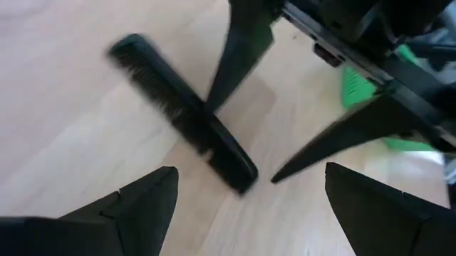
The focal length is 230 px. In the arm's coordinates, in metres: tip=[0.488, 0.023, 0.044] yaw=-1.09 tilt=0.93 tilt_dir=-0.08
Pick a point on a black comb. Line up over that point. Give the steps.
Black comb: pixel (178, 107)
Spot straight below the gripper: (201, 185)
Error right in the picture ≈ -0.021 m
Error up in the picture ≈ 0.049 m
Picture right, in the arm's axes = (cos(yaw), sin(yaw)) = (cos(-1.09), sin(-1.09)) = (0.462, -0.887)
Picture up, in the arm's axes = (-sin(yaw), cos(yaw)) = (0.887, 0.462)
Move = error right × picture right + error up × picture up = -0.021 × (0.462, -0.887) + 0.049 × (0.887, 0.462) = (0.034, 0.041) m
New position = tip + move = (0.488, 0.023) + (0.034, 0.041) = (0.522, 0.064) m
Length of the move = √(0.034² + 0.041²) = 0.053 m
Lined up before the move (within 0.02 m)? 0.053 ≥ 0.02, so no
